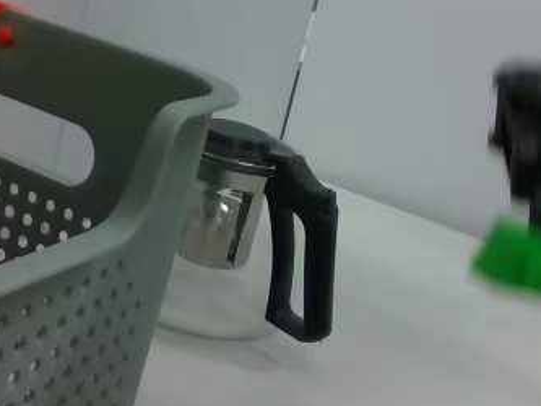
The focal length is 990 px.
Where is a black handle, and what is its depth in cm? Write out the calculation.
Position in the image: (296, 192)
Edges: (302, 158), (302, 341)
Size in pixels = 341 - 158 = 183 px
Physical size ≈ 10.8 cm
Depth = focal length * physical size / size in pixels = 990 * 10.8 / 183 = 58.4 cm
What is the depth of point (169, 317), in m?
0.59
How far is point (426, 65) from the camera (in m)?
0.95
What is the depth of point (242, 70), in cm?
91.2
